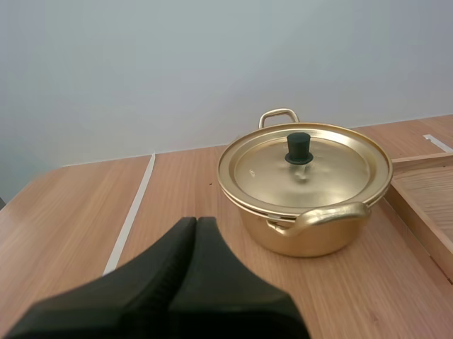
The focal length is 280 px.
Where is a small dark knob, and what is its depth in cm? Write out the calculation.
Location: (299, 155)
Edge pixels: (299, 132), (299, 164)
Apparent size = 164 − 132 = 32 px
Real size ≈ 3.2 cm
Depth = focal length × real size ÷ apparent size = 280 × 3.2 ÷ 32 = 28.0 cm
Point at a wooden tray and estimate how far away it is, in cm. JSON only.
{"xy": [420, 191], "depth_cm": 31.3}
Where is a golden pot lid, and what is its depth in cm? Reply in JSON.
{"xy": [287, 169], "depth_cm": 26.9}
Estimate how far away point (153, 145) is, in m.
0.494
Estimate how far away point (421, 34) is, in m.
0.407
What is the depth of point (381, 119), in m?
0.480
